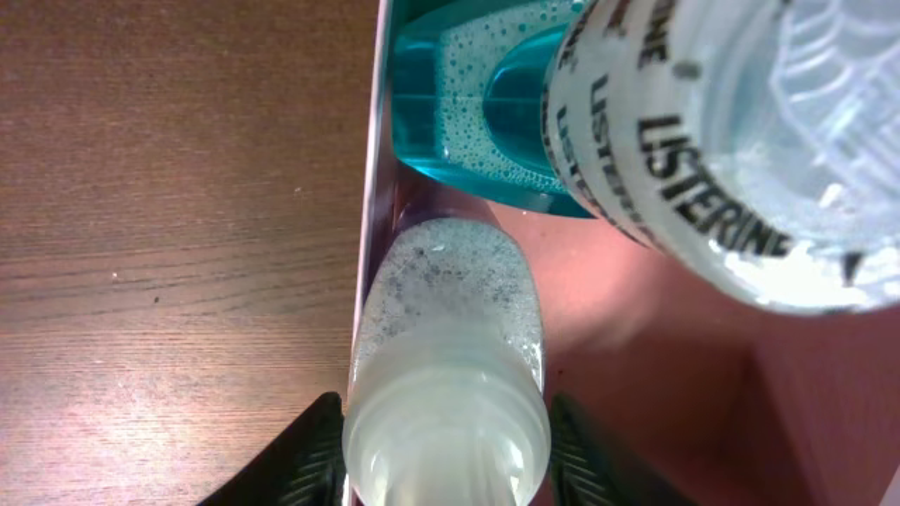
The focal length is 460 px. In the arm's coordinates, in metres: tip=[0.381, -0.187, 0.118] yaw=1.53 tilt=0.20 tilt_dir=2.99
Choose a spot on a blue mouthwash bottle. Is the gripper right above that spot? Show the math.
Blue mouthwash bottle: pixel (473, 51)
Spot straight below the gripper: (446, 415)
Offset right in the image ≈ 0.003 m
Offset up in the image ≈ 0.068 m
Image right, in the arm's axes = (cos(yaw), sin(yaw)) = (cos(1.53), sin(1.53)) = (0.041, 0.999)
Image up, in the arm's axes = (-sin(yaw), cos(yaw)) = (-0.999, 0.041)
Move = offset right × image right + offset up × image up = 0.003 × (0.041, 0.999) + 0.068 × (-0.999, 0.041) = (-0.068, 0.006) m
Target = tip + move = (0.381, -0.187) + (-0.068, 0.006) = (0.313, -0.181) m
Length of the move = √((-0.068)² + 0.006²) = 0.068 m
Lined up (within 0.02 m)? 0.068 ≥ 0.02, so no
